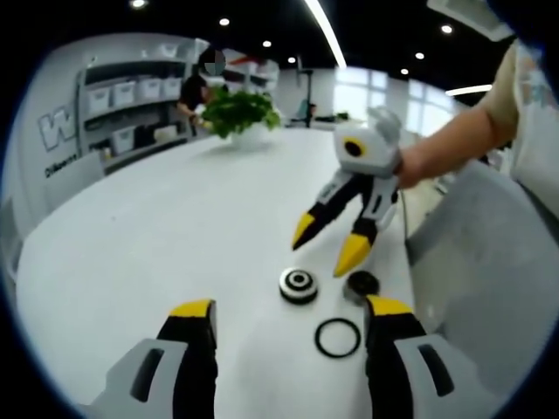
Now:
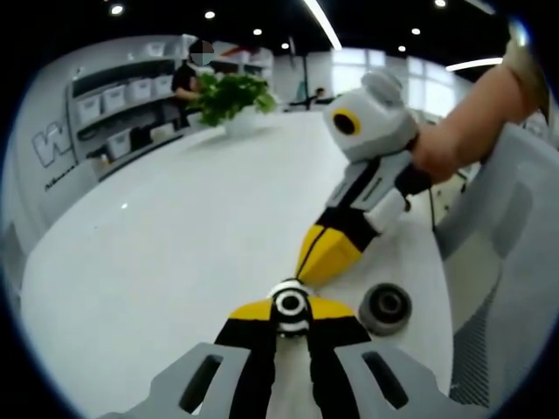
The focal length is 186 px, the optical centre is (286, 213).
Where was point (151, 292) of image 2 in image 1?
[182, 273]
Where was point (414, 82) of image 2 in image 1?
[413, 105]
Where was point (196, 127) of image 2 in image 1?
[202, 134]
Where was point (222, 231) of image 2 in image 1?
[241, 230]
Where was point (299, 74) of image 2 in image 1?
[303, 91]
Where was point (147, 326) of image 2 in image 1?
[179, 299]
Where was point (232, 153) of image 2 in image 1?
[241, 165]
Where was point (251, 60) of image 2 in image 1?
[257, 72]
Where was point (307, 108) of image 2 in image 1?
[308, 125]
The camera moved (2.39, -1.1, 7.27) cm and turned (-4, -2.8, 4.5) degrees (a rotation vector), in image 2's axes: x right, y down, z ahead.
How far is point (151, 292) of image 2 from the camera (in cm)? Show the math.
Match in image 1: (182, 273)
Lens distortion: too large to triangulate
Estimated depth ≈ 14.5 cm
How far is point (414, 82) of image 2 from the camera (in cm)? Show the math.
Match in image 1: (413, 105)
Lens distortion: too large to triangulate
Estimated depth ≈ 288.4 cm
